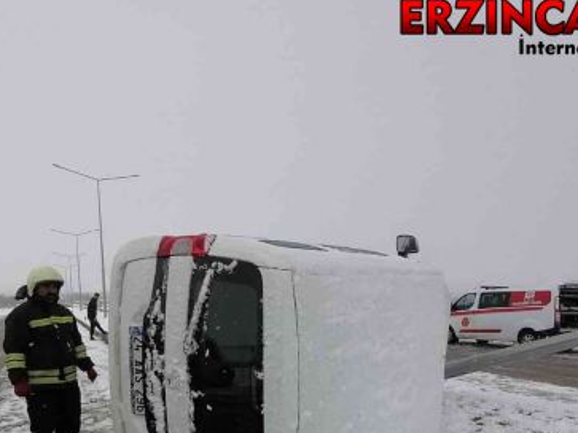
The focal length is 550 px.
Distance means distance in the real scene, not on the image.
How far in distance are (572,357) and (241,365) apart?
46.8ft

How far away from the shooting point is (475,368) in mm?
6628

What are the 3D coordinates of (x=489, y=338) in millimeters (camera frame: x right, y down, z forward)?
(6430, 3919, 17397)

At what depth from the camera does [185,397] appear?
11.7 feet

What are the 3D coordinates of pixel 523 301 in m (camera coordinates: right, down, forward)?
(7.27, 2.66, 16.87)

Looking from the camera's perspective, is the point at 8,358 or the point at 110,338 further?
the point at 8,358

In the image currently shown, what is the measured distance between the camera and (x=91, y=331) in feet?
64.9

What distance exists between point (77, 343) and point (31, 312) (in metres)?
0.59

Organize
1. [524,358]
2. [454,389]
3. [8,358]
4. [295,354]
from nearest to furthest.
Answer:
[295,354]
[8,358]
[524,358]
[454,389]

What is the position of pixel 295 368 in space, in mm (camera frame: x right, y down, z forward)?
(40, 954, 3420)

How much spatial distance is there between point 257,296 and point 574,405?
18.9 ft

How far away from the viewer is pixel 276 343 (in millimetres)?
3359

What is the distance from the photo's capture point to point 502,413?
22.0ft

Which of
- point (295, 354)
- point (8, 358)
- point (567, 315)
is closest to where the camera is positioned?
point (295, 354)

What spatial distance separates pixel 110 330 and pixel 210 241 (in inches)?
47.2

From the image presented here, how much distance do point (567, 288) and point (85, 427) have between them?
15195 millimetres

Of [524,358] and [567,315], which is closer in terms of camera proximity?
[524,358]

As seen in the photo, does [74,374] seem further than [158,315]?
Yes

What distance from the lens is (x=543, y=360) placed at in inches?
546

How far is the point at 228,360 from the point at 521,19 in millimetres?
15087

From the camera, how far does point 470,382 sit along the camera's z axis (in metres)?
9.37

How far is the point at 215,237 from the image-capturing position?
11.9ft

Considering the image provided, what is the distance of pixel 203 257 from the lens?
3563mm
